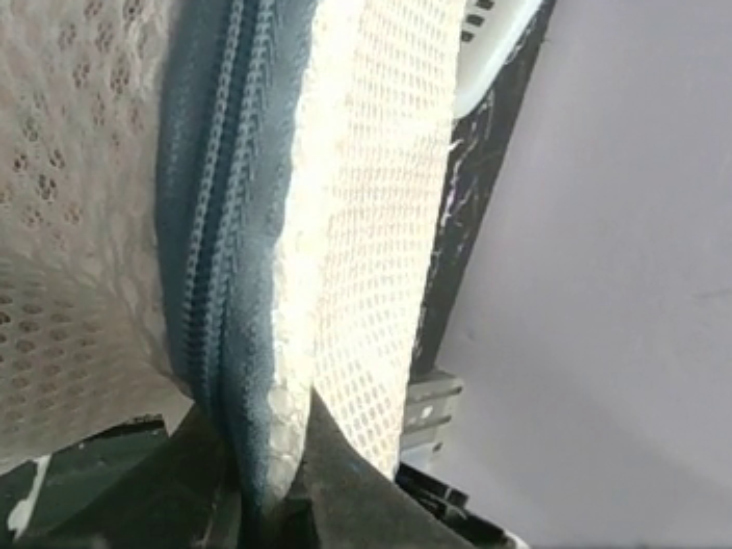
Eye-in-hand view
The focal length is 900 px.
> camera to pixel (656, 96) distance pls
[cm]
About 76.9 cm.
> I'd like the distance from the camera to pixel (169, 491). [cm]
About 9.0 cm.
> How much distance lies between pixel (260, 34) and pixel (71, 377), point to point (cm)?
About 6.7 cm.
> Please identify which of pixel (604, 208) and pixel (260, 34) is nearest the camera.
Pixel (260, 34).
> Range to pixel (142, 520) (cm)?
About 8.2 cm.
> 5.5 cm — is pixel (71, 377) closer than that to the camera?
No.
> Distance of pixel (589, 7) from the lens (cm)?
About 79.6 cm.
